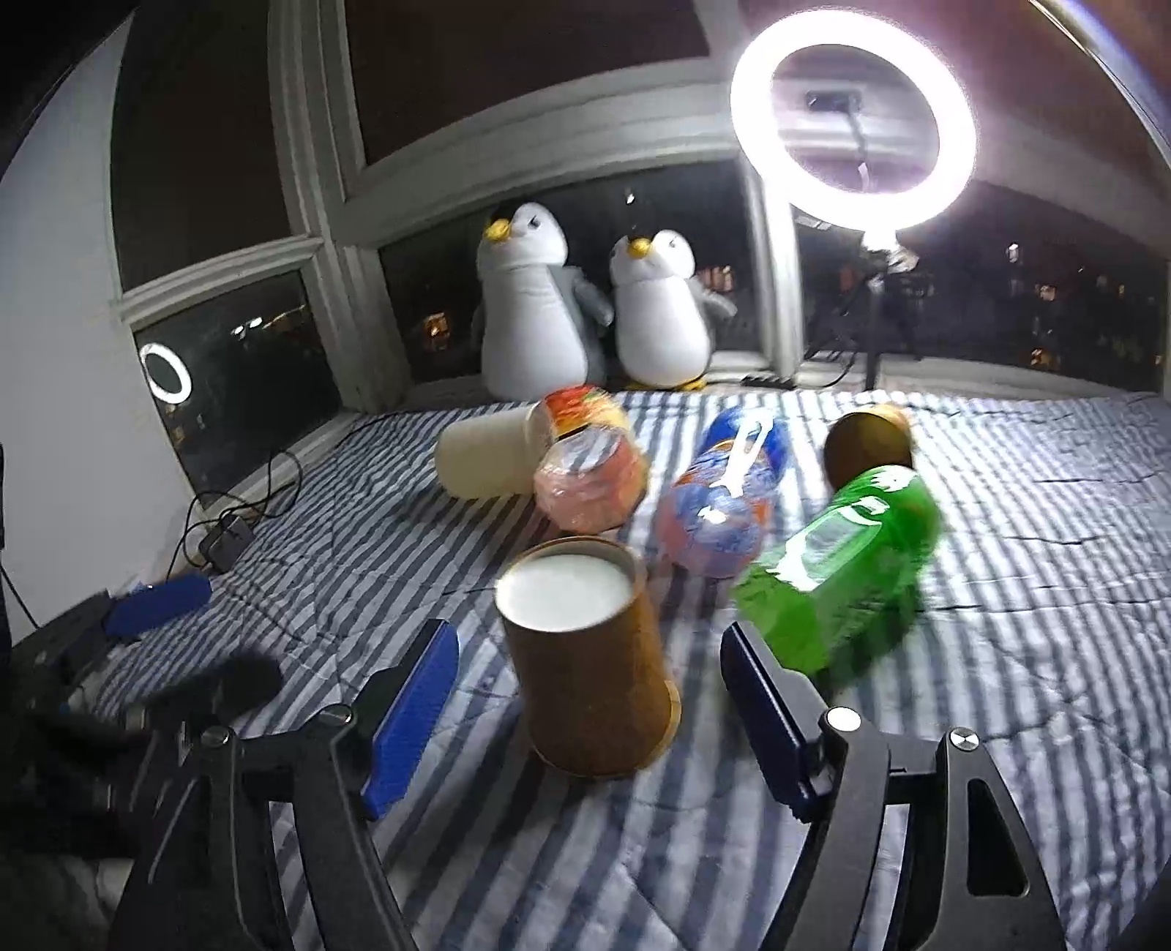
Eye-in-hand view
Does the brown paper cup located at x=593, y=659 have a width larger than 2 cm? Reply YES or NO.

YES

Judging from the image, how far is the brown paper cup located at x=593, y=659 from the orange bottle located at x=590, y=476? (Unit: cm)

16.9 cm

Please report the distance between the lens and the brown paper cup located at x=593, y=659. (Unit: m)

0.141 m

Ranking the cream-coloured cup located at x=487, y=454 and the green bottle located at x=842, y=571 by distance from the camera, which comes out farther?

the cream-coloured cup

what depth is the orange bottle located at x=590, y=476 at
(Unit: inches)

11.6 in

